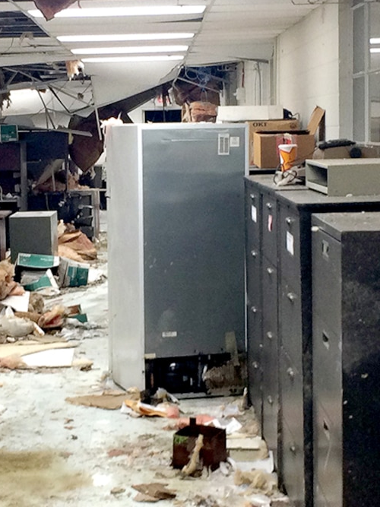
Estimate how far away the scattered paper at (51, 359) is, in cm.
636.7
